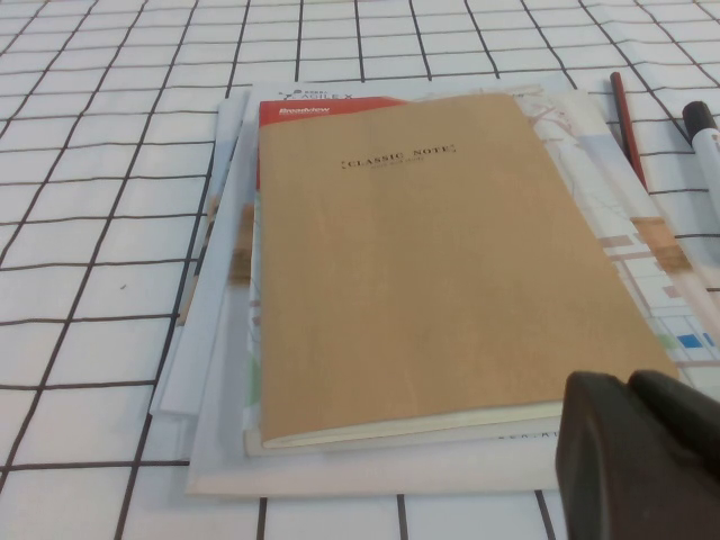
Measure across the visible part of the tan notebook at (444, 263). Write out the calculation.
Physical size ≈ 14.0 cm
Opposite edges: (262, 286), (599, 245)
Size in the image = √((599 - 262)² + (286 - 245)²) = 339 px
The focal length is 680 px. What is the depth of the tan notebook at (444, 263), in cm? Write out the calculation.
Depth = focal length × physical size / size in the image = 680 × 14.0 / 339 = 28.1 cm
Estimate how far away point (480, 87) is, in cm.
47.6
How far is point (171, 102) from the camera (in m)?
0.475
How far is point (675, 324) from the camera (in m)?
0.263
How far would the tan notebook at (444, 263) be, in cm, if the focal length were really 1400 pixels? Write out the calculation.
Depth = focal length × physical size / size in the image = 1400 × 14.0 / 339 = 57.8 cm
